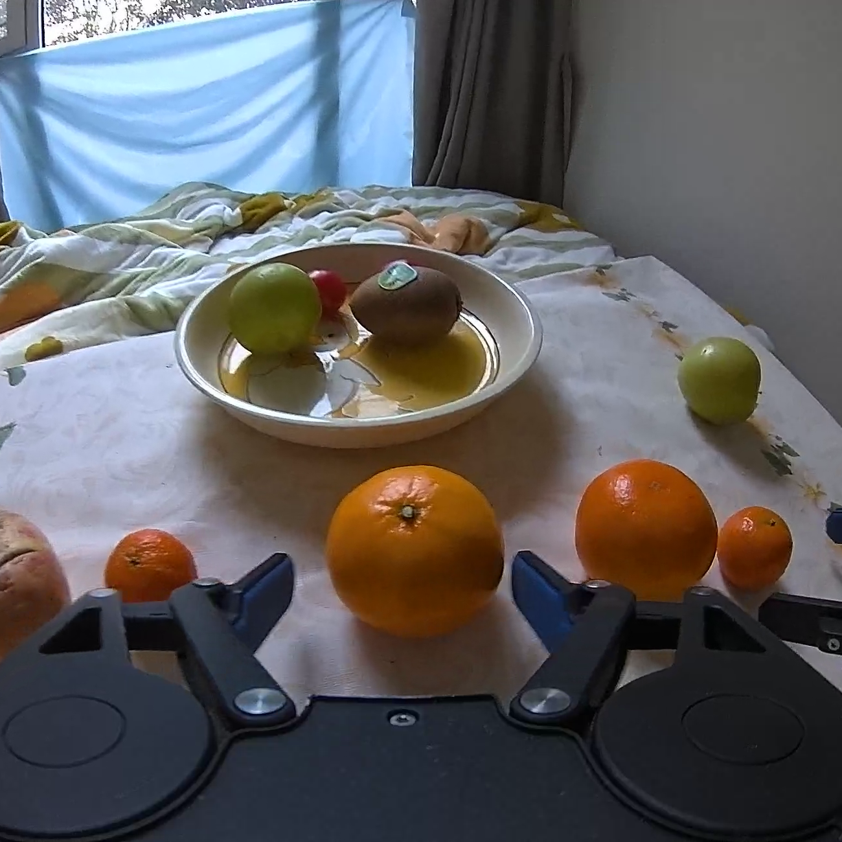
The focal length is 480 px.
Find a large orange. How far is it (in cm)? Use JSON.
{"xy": [414, 550], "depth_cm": 13.6}
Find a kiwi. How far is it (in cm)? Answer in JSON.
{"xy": [406, 312], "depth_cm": 24.7}
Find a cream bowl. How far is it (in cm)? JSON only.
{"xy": [524, 325], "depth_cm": 25.2}
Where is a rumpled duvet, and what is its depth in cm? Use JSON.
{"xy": [79, 260], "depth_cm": 66.6}
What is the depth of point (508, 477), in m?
0.214
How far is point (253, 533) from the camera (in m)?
0.187
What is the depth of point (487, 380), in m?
0.252
